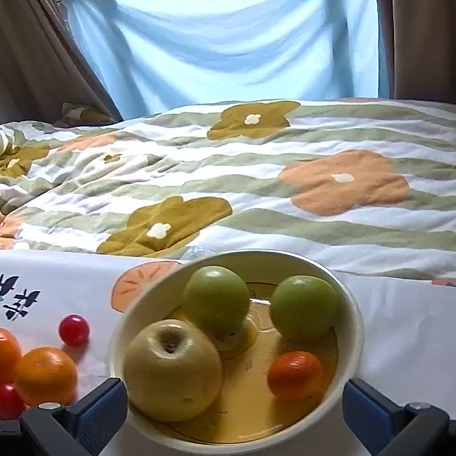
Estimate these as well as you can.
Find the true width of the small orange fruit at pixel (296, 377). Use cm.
~3.9 centimetres
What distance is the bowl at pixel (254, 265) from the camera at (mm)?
~375 millimetres
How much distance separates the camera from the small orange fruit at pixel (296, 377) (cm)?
~26.5 centimetres
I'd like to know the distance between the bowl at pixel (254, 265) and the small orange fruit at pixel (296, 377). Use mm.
~139 millimetres
